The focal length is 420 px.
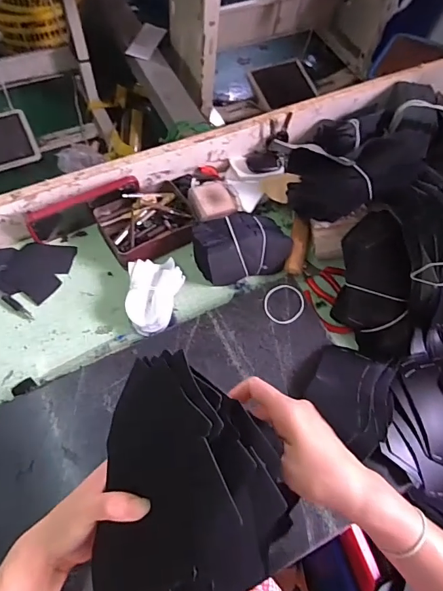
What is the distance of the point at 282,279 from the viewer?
59.3 centimetres

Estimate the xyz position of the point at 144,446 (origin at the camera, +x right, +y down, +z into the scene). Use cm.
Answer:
(-5.8, 11.3, 31.3)

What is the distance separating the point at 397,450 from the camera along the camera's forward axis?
48.8 cm

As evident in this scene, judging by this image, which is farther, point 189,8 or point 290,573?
point 189,8

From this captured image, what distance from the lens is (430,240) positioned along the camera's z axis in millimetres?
509

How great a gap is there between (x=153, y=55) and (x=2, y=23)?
63.9 cm

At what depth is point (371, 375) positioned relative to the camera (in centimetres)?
51.2

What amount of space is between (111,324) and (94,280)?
74 millimetres

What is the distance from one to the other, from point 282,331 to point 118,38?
1.842 meters

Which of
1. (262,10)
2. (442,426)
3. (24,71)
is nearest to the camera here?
(442,426)

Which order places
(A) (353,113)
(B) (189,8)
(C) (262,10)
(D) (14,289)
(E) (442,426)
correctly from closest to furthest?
1. (E) (442,426)
2. (D) (14,289)
3. (A) (353,113)
4. (B) (189,8)
5. (C) (262,10)

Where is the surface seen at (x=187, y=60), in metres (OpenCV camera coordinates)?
(-0.137, -0.957, 1.700)

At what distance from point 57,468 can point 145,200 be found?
0.367 m

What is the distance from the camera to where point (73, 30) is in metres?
1.570

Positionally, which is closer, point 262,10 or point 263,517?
point 263,517

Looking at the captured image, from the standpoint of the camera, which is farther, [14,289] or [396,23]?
[396,23]

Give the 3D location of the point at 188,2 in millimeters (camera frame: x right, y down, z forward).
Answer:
(-120, -1057, 1508)

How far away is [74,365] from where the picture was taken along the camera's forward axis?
54.3 centimetres

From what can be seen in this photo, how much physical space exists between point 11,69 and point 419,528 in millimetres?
1972

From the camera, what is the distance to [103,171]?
0.584 m

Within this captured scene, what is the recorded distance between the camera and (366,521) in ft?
1.046

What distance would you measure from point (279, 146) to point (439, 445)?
1.581 ft

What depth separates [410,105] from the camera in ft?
2.231
